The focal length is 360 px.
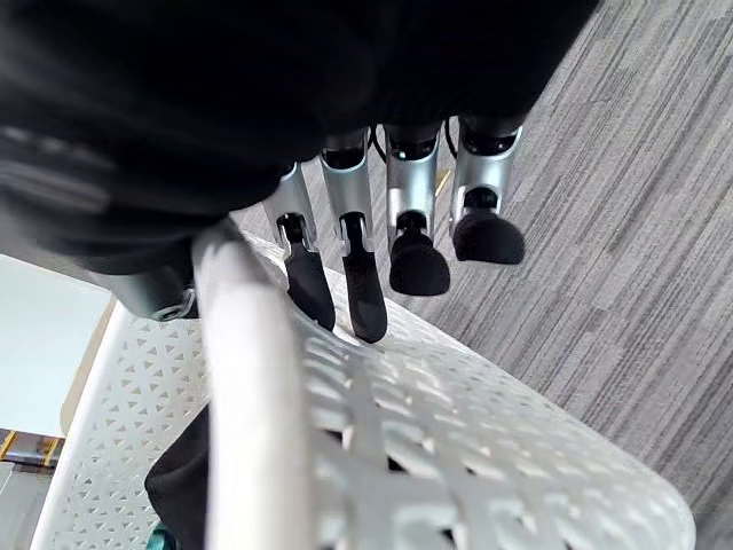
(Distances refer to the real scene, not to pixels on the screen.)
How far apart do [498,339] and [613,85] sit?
1.311ft

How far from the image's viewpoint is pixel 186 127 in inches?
1.98

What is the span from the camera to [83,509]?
239mm

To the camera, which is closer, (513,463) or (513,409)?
(513,463)

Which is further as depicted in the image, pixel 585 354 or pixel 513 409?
pixel 585 354

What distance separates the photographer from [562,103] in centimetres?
57.5

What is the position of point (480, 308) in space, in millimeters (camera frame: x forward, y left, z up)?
(587, -213, -26)

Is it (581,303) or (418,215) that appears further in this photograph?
(581,303)

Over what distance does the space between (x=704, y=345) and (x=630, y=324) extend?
0.068 metres

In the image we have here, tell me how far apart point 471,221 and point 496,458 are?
7.2cm

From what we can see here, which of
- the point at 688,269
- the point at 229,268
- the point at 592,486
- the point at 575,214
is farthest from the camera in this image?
the point at 575,214

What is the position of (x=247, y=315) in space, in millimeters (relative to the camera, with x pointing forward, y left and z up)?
(60, 17, -4)

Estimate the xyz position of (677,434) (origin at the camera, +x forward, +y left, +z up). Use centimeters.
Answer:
(36.5, -33.3, -14.5)

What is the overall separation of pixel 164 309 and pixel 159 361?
15.4cm

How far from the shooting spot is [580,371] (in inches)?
17.70

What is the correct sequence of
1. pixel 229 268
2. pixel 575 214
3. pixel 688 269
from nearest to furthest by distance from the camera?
pixel 229 268 < pixel 688 269 < pixel 575 214

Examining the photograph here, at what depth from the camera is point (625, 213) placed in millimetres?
459

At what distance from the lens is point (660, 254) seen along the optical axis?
0.419 meters

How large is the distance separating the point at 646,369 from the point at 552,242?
203 mm

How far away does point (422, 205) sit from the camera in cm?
13.2

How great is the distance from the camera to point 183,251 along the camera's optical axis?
0.261ft

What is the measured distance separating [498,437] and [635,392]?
42.7 cm

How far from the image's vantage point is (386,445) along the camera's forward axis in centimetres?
5.8
